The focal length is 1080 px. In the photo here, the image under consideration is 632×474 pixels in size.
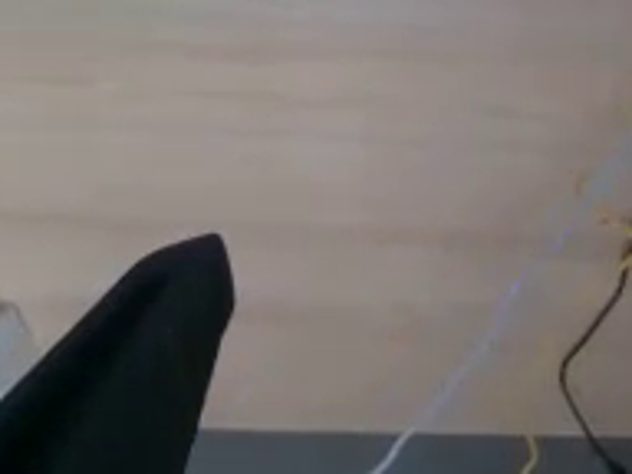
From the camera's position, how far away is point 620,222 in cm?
98.3

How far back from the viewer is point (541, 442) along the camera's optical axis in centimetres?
119.3

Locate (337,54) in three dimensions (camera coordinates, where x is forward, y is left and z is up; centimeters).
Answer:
(92.7, -2.1, 14.3)

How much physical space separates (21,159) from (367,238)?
0.995 ft

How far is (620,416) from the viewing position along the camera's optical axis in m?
1.163

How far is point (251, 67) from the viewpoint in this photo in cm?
95.0

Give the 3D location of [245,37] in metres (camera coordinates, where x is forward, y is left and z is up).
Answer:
(0.934, 0.050, 0.154)

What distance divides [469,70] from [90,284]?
0.453m

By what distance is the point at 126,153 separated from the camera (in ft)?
3.381

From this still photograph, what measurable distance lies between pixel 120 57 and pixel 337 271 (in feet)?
0.901

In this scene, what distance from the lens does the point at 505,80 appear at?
2.993ft

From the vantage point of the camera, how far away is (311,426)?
1.244 metres

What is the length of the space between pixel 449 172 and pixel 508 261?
0.385ft

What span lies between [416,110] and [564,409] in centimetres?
40.9

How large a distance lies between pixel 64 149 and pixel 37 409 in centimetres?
95.5

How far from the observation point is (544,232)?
101.0 cm

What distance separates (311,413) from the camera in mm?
1230

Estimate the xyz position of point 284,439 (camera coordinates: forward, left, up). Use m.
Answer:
(1.245, 0.030, -0.227)
